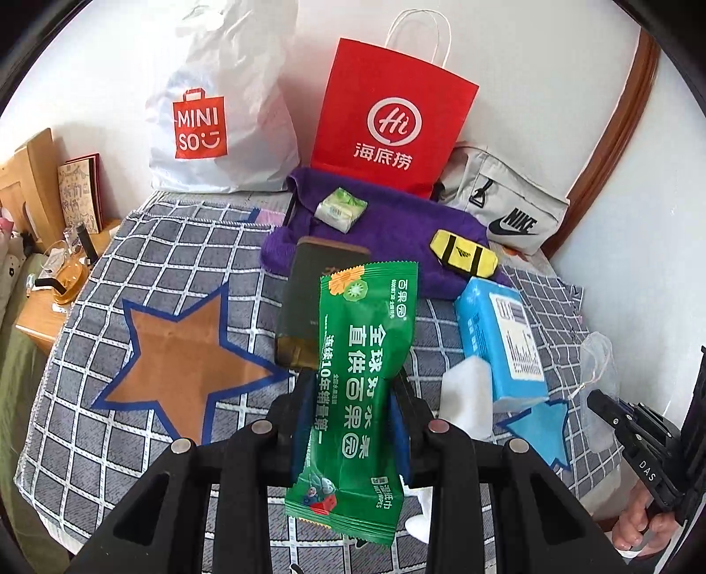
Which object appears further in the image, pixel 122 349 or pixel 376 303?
pixel 122 349

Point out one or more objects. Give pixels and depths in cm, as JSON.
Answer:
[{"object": "white Miniso bag", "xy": [212, 119], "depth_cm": 24.9}, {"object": "brown star", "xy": [185, 358], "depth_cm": 21.9}, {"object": "purple towel", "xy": [388, 221], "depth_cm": 42.6}, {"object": "yellow pouch", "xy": [463, 258], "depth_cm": 38.6}, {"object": "red paper bag", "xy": [388, 119], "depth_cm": 34.3}, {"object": "dark tin box", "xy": [309, 309], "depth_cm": 21.6}]

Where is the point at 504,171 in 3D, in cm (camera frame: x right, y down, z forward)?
(29.7, -25.9, 41.0)

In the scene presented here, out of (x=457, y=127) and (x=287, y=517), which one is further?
(x=457, y=127)

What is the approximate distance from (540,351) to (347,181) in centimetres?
41.9

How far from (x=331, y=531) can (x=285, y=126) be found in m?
0.485

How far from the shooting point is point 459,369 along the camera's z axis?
0.251m

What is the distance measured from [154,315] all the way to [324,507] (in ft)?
0.822

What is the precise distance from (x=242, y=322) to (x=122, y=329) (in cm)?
13.8

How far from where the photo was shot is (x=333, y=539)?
0.160 metres

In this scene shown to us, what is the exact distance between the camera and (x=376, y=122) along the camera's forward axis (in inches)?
13.70

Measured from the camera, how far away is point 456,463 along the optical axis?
59mm

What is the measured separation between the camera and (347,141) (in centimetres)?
37.7

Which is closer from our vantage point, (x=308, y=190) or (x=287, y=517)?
(x=287, y=517)

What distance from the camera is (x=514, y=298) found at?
1.021 ft

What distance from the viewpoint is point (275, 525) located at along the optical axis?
0.157 meters

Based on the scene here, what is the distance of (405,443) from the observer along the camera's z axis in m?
0.073

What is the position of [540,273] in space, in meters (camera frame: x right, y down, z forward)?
(0.444, -0.077, 0.511)
